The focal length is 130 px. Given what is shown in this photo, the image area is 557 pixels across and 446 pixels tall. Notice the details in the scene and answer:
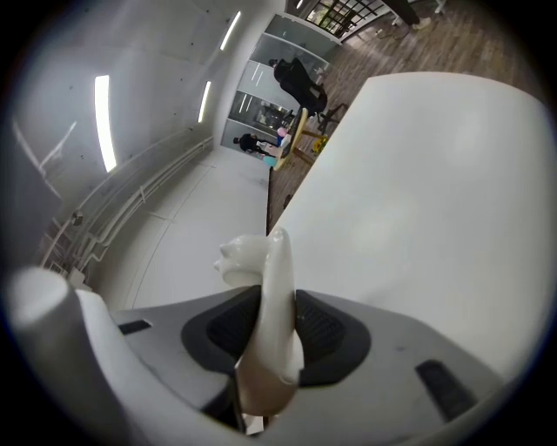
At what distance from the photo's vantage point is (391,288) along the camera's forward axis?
0.372 ft

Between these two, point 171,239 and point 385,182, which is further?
point 171,239

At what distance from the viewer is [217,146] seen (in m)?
4.71

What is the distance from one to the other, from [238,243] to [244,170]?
5036 mm

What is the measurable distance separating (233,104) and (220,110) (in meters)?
0.53

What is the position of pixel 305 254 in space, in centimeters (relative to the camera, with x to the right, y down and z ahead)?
(6.4, 7.6, 29.3)

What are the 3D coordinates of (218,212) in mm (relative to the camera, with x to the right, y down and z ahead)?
(-1421, -228, 2963)

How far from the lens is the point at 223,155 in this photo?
469.3 centimetres

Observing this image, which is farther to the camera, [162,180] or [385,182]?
[162,180]

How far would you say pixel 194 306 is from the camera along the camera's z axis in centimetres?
6.4

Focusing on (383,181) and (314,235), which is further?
(314,235)

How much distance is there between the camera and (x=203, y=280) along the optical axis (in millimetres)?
1942

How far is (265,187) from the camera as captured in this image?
4459mm

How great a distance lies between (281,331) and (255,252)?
65mm

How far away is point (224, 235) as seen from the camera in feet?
8.69

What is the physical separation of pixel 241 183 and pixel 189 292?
3307 millimetres

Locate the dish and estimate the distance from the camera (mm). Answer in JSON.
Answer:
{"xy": [266, 287], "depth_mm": 94}

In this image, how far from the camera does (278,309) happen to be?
85mm
